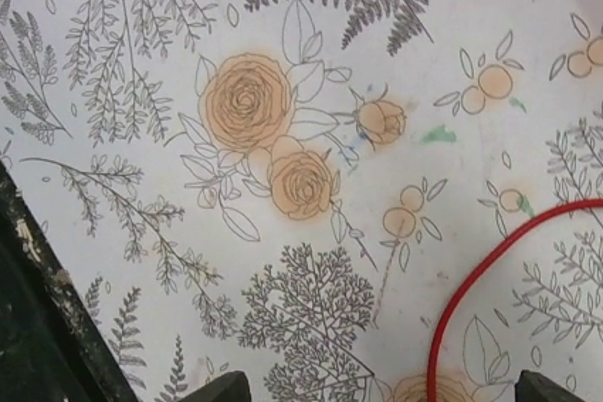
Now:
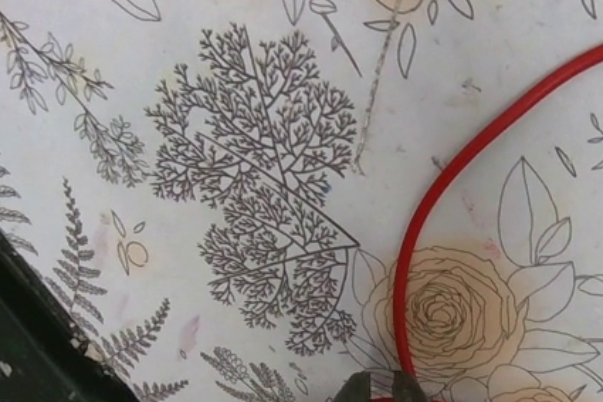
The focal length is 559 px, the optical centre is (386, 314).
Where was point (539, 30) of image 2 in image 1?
[478, 246]
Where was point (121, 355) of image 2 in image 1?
out of view
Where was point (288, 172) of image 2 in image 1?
[330, 328]
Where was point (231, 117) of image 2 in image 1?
[296, 295]
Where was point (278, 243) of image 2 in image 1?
[319, 375]
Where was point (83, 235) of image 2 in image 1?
[182, 373]
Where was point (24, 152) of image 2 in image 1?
[154, 318]
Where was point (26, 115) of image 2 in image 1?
[161, 295]
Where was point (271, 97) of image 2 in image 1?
[322, 283]
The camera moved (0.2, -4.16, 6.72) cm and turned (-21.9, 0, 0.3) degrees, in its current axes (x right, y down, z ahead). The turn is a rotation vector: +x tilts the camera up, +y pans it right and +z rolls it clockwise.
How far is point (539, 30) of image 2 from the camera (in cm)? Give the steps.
Match in image 1: (478, 246)
Lens distortion: small
Without the rotation = (478, 246) rotated by (21.9, 0, -0.3) degrees = (489, 6)
Disparity in x = 489 - 539 = -50 px
Pixels from centre = 489 - 386 = 103 px
Depth = (focal length * move right - pixels from centre * move ahead) / disparity = (559 * 0.2 - 103 * 6.72) / (-50) = (111.8 - 692.16) / (-50) = -580.36 / (-50) = 11.6 cm
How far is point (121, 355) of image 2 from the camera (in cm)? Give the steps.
Match in image 1: out of view, so can't triangulate
Depth ~ 18.0 cm
